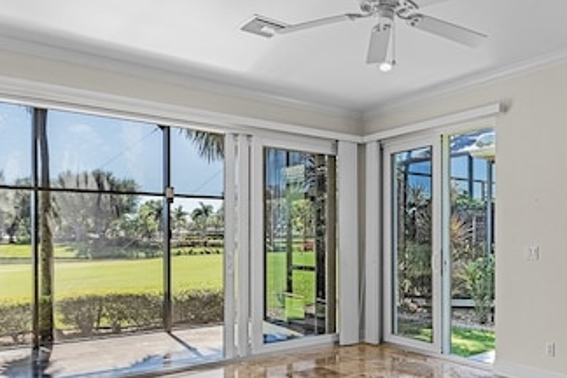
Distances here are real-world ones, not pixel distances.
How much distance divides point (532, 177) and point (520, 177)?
13 centimetres

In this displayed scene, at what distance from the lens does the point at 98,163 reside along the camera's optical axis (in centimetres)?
699

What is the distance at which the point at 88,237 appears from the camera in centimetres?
693

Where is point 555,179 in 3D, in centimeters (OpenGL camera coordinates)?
(226, 9, -422)

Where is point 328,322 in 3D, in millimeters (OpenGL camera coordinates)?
(529, -1556, -6209)

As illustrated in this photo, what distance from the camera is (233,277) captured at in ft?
18.4

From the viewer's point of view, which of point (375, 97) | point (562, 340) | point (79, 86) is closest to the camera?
point (562, 340)

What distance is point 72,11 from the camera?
13.3ft

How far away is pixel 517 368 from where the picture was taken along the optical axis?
440 cm

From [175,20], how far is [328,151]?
2.65 m

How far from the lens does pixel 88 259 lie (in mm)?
6948

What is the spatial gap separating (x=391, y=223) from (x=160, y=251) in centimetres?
297

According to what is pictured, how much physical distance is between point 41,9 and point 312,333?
3.95 m

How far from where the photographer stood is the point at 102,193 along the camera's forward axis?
6967mm

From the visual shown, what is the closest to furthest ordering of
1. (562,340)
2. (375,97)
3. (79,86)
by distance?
(562,340), (79,86), (375,97)

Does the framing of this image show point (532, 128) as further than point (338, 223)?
No

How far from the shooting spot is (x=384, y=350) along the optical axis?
5792 millimetres

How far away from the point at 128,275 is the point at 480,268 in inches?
172

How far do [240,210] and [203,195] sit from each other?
1.68m

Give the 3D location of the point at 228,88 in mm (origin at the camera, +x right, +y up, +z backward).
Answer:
(-500, 979, -5673)

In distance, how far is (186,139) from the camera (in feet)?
24.0

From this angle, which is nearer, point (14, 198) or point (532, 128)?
point (532, 128)

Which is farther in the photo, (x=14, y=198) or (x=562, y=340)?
(x=14, y=198)
